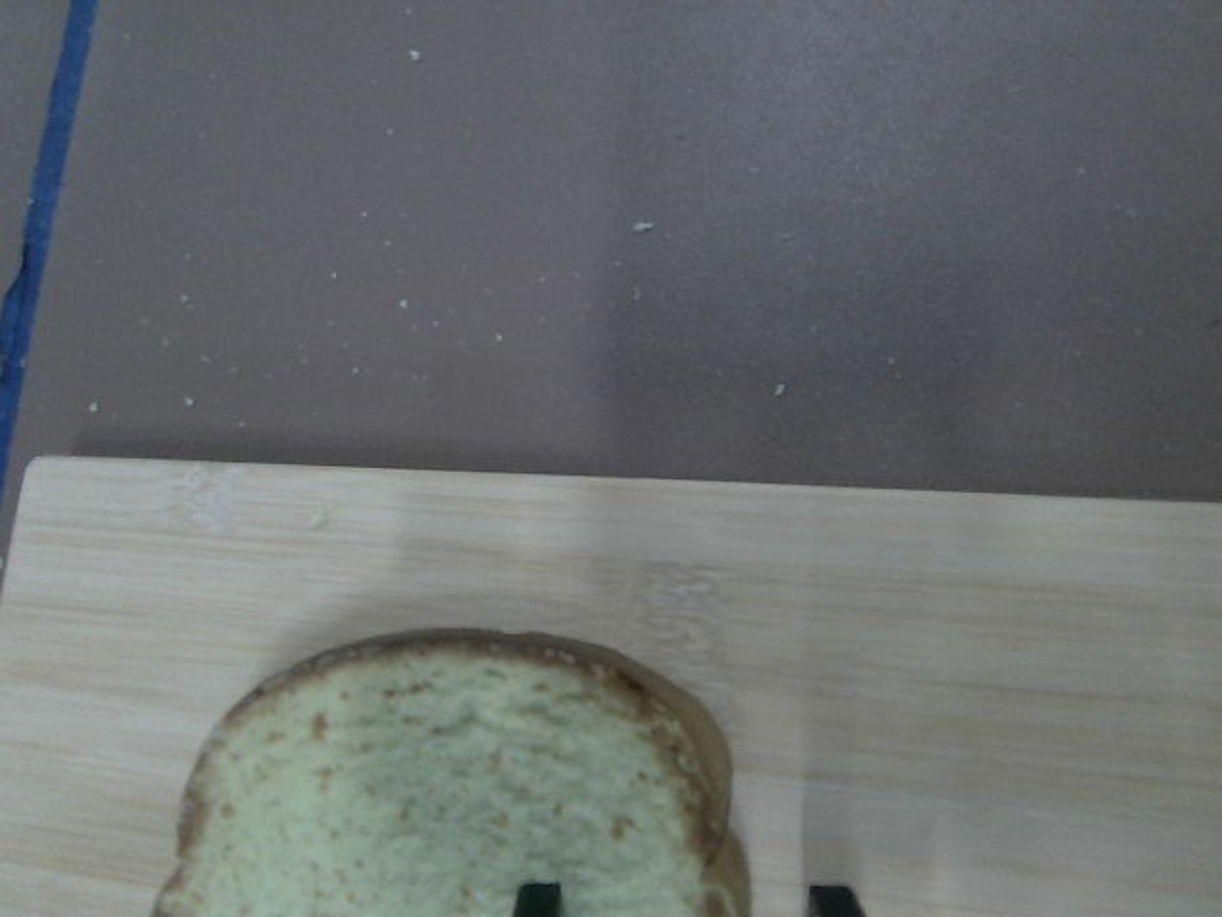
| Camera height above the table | 19.1 centimetres. |
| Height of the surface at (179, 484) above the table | 1.7 centimetres. |
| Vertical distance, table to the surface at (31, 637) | 1.7 centimetres. |
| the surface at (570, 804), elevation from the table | 3.6 centimetres. |
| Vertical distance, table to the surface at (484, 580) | 1.5 centimetres. |
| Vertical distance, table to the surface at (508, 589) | 1.5 centimetres. |
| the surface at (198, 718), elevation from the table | 1.7 centimetres. |
